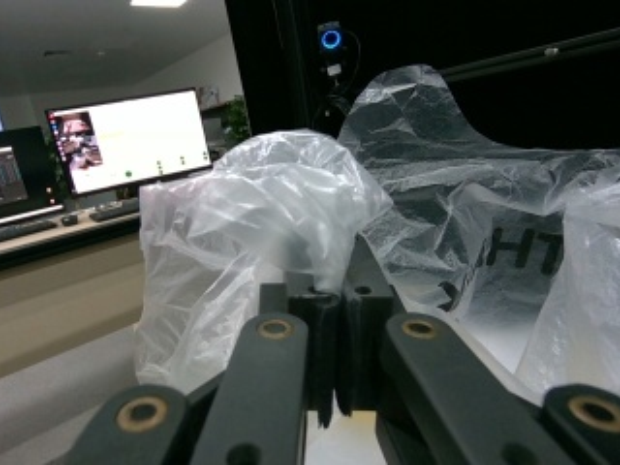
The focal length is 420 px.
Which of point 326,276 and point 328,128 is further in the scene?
point 328,128

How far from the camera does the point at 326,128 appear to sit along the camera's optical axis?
4.519 ft

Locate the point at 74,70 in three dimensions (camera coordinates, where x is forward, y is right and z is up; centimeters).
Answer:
(423.3, -247.2, 170.1)

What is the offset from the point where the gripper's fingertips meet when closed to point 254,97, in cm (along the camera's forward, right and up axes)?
(124.8, -18.5, 44.7)

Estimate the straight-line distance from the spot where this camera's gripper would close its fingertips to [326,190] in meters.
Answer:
0.02

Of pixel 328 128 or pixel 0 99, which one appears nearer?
pixel 328 128

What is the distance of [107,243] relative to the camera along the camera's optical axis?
1.49 metres

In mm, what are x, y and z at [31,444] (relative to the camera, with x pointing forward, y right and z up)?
(1484, -1031, -788)

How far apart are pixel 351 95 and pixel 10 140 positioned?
1.29 metres

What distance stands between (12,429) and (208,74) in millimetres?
4312

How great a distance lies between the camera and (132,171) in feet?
5.68

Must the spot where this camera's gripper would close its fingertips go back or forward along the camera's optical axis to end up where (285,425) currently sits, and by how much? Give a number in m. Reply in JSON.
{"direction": "back", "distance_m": 0.058}

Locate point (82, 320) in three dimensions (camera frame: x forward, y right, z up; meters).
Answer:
(1.473, -0.828, -0.321)

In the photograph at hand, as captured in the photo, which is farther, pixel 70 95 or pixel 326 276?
pixel 70 95

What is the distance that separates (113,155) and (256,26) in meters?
0.82

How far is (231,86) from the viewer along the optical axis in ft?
15.61

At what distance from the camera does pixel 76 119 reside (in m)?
1.60

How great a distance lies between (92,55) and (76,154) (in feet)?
11.17

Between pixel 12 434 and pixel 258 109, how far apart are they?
1.56 meters

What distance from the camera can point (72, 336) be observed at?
1.46 meters

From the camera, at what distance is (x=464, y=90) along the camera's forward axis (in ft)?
3.66

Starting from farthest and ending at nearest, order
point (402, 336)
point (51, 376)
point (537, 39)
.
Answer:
1. point (51, 376)
2. point (537, 39)
3. point (402, 336)

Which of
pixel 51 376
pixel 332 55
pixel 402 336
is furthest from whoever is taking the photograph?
pixel 51 376

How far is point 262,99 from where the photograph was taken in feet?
4.50

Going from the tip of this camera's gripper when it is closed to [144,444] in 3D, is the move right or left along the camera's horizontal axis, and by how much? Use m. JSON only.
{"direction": "left", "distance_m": 0.025}

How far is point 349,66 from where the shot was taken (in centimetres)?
132.3

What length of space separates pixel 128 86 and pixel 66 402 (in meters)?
3.94
